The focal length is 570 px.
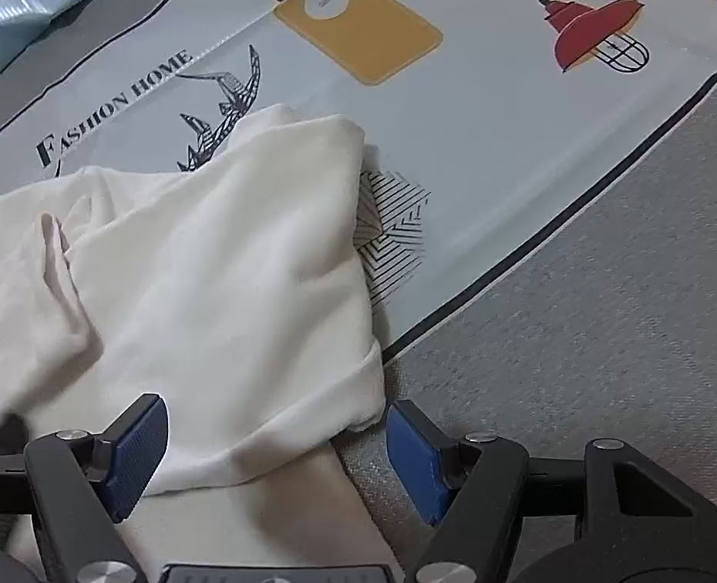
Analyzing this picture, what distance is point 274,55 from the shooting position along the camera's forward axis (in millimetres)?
330

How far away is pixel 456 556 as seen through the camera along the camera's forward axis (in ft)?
0.212

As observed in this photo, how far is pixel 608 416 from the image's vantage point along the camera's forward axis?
207 mm

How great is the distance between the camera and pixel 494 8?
1.025 ft

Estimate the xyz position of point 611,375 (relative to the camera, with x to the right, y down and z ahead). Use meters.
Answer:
(0.102, 0.033, 0.213)

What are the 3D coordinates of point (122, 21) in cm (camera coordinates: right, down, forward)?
(-17.8, -21.2, 38.8)

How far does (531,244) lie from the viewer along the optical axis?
24.5cm

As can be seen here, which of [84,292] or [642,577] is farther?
[84,292]

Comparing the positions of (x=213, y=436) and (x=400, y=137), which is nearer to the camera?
(x=213, y=436)

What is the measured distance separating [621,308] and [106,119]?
32.1 cm

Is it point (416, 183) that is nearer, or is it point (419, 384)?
point (419, 384)

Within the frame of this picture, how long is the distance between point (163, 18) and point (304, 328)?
0.292 meters

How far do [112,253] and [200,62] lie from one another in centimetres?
15.6

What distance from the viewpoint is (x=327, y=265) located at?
22.7 centimetres

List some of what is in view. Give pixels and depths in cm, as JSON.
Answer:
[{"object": "small white soft-cotton garment", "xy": [207, 282], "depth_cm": 23.6}]

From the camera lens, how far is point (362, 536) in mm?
206

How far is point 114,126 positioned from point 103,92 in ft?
0.137

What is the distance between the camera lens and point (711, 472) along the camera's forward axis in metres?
0.188
